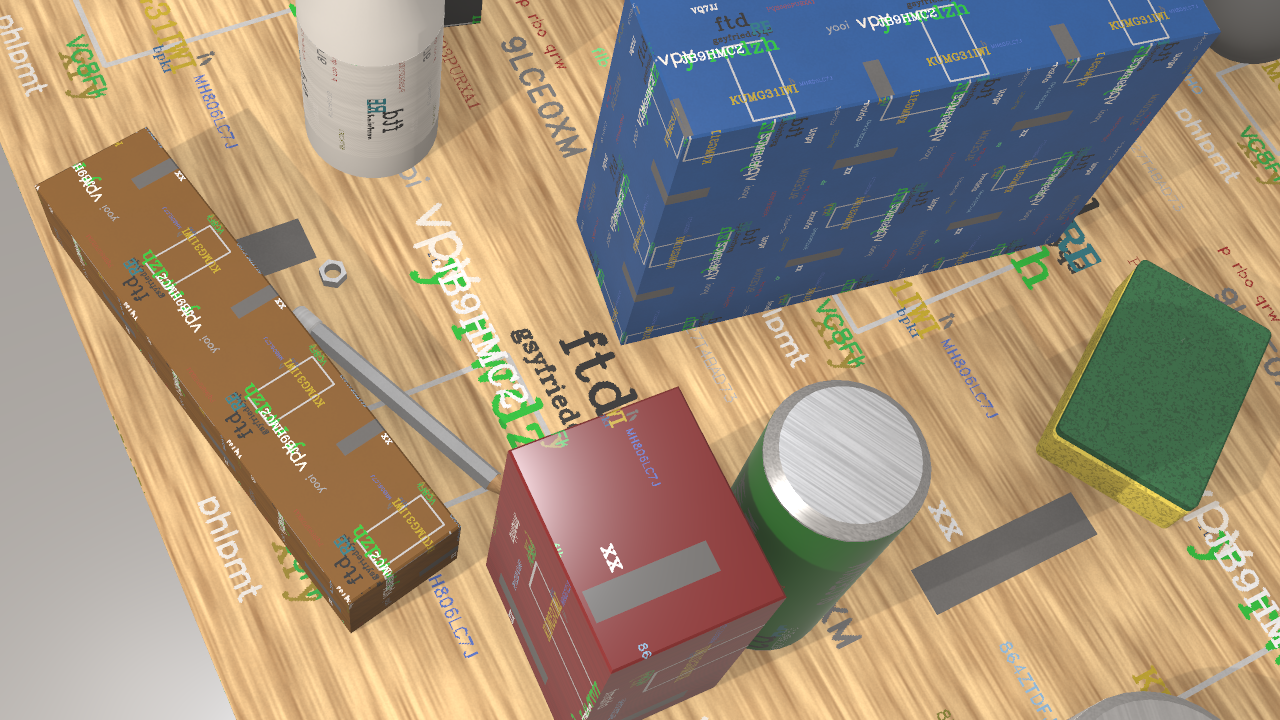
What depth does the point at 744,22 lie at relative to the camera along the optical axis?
1.671 feet

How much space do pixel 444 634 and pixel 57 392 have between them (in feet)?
2.654

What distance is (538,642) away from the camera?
1.734 ft

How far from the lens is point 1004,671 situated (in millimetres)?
585

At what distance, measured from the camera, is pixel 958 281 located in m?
0.658

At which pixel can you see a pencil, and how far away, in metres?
[400,402], 0.586 metres

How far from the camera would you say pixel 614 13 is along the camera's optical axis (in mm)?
692

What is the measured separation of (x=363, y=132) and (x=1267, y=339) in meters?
0.379

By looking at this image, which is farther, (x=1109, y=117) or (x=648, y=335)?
(x=648, y=335)

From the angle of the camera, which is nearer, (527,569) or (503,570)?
(527,569)

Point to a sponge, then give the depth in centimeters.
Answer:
(1155, 395), 61.5 centimeters

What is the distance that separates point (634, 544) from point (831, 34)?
0.184 metres

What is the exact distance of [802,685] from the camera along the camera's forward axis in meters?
0.571

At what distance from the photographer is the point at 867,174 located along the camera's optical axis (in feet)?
1.808

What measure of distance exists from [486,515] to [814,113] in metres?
0.198

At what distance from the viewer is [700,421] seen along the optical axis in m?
0.611

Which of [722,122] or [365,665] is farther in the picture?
[365,665]

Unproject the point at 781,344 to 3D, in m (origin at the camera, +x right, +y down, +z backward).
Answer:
(0.058, -0.006, -0.631)

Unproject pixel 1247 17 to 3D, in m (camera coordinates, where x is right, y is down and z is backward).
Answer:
(0.275, -0.155, -0.693)
